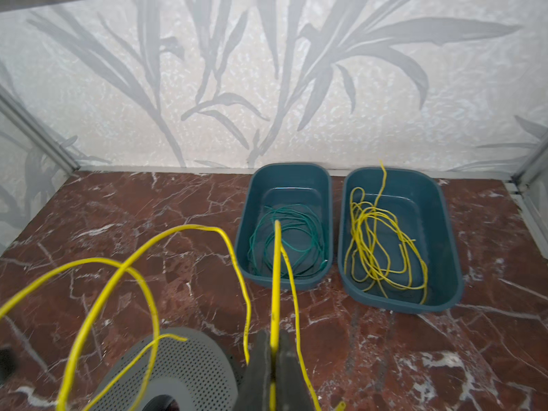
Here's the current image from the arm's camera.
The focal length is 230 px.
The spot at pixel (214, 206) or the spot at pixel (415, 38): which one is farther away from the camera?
spot at pixel (214, 206)
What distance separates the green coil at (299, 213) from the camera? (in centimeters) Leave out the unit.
49.2
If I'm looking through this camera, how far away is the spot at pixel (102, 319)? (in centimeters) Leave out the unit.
41.9
